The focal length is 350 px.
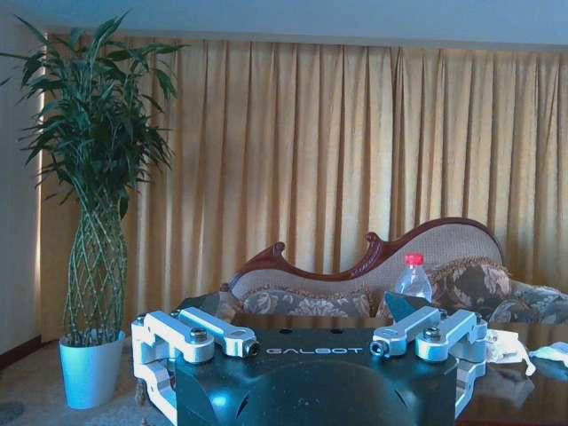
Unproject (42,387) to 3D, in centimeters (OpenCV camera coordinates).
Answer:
(-145.2, 101.5, 207.1)

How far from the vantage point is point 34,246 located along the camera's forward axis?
2550mm

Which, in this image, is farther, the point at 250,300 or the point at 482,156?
the point at 482,156

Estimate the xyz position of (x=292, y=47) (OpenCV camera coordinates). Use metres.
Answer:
(0.051, -1.284, 2.632)

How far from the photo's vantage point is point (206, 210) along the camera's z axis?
2.659 meters

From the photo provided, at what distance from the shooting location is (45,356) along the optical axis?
2.463 m

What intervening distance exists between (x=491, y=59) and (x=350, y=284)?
6.910 ft

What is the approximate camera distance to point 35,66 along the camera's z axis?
198.9cm

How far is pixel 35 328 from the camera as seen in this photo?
2.589 metres

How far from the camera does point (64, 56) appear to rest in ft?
8.043

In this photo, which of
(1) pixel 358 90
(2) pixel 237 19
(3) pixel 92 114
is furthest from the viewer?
(1) pixel 358 90

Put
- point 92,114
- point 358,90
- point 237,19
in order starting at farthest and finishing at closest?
1. point 358,90
2. point 237,19
3. point 92,114

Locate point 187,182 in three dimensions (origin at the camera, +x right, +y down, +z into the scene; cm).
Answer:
(-74.1, -26.5, 264.8)

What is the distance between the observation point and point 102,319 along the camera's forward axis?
6.453 ft

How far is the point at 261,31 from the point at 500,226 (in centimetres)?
229.6

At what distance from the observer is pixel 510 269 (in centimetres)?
267.6

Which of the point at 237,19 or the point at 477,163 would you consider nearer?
the point at 237,19

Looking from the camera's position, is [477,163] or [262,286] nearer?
[262,286]

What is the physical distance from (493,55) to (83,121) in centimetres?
289.2

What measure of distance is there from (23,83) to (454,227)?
2685 millimetres

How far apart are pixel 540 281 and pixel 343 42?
7.756ft

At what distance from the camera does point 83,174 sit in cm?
186.3

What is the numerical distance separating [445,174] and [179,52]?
222.7 centimetres
